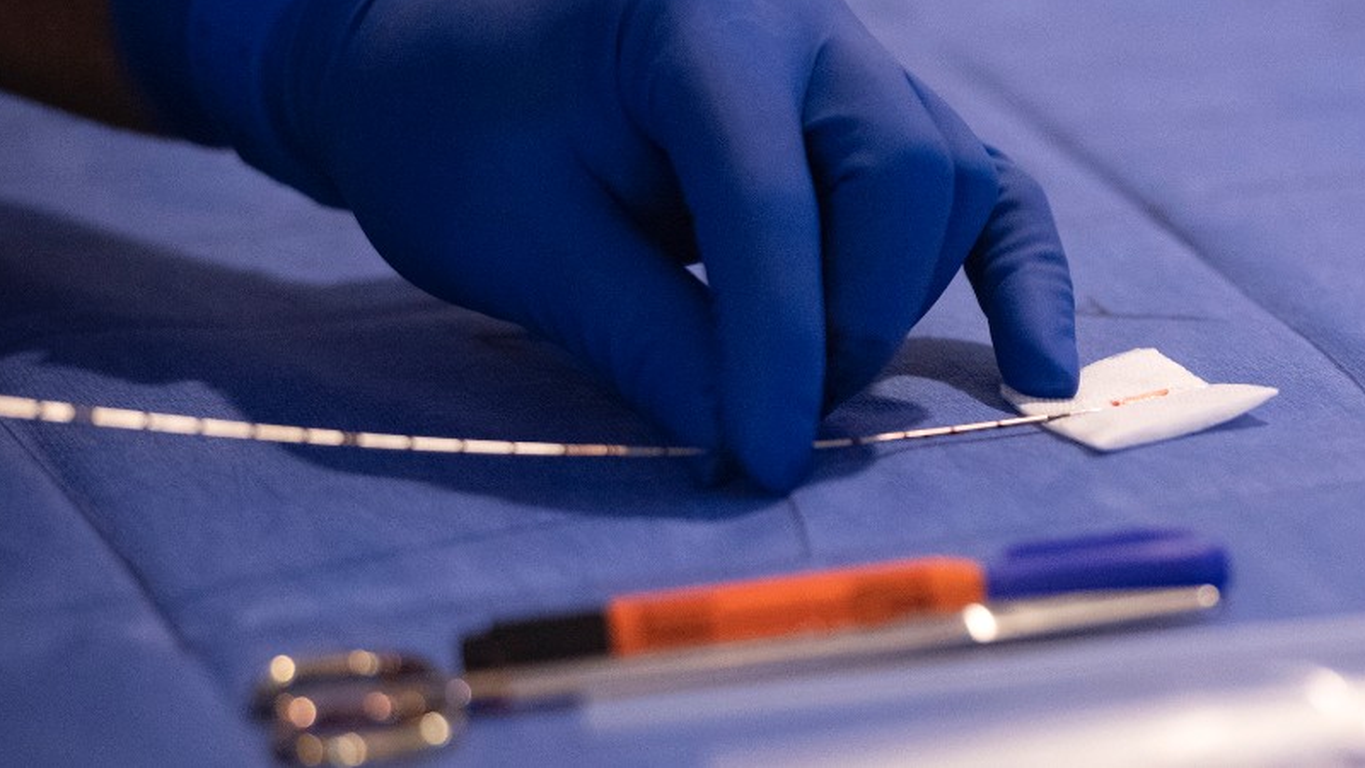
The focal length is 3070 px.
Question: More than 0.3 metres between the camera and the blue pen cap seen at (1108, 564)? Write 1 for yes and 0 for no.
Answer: 1

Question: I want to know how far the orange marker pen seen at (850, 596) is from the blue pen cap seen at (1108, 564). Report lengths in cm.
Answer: 4.4 centimetres.

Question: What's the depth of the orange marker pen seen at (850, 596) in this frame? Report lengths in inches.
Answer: 19.9 inches.

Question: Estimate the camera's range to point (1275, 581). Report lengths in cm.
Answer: 54.2 centimetres.

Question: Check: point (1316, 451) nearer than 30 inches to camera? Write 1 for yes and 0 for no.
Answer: 1

